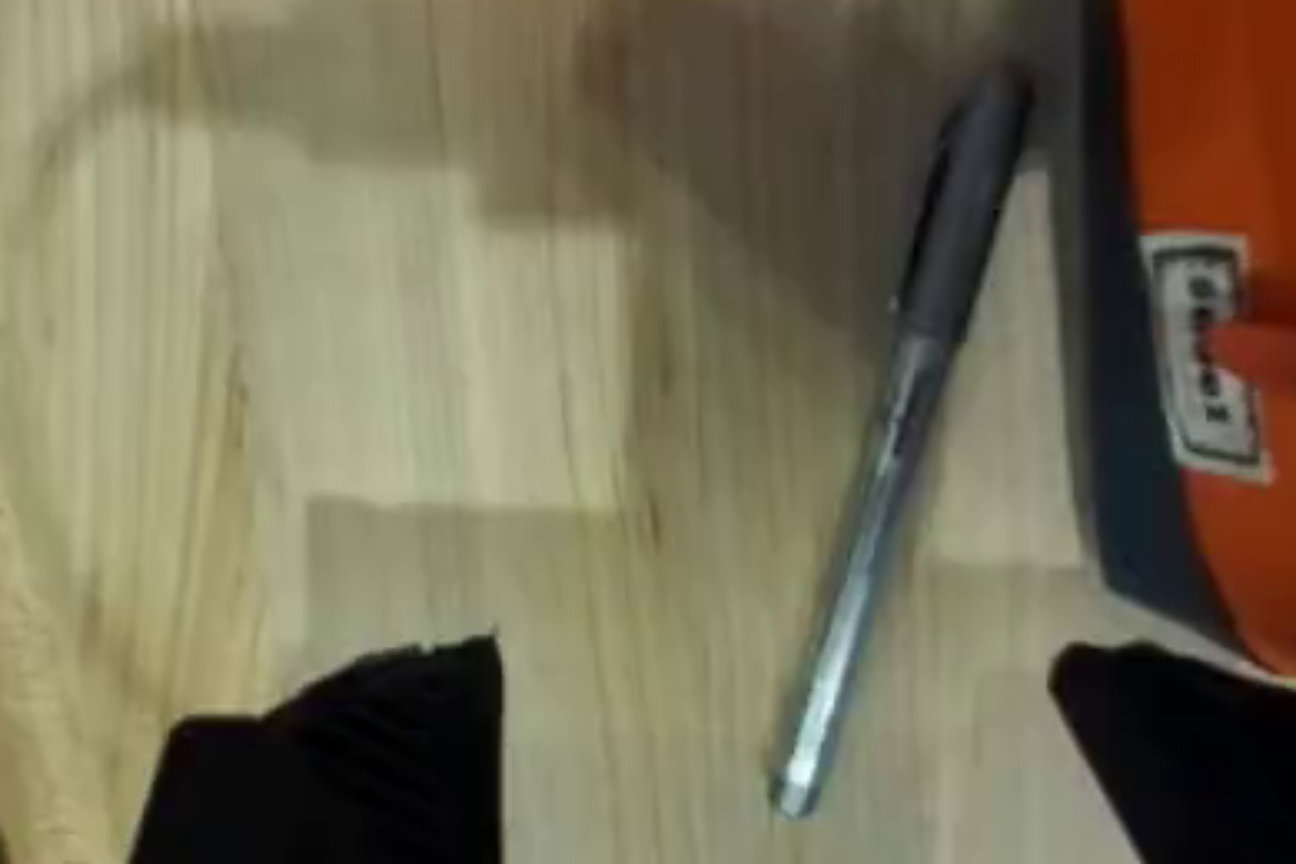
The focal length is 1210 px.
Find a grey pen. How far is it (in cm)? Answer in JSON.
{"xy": [895, 453], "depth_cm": 22.6}
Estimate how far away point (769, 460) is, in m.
0.235
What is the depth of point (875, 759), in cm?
25.0
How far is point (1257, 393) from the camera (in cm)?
16.6
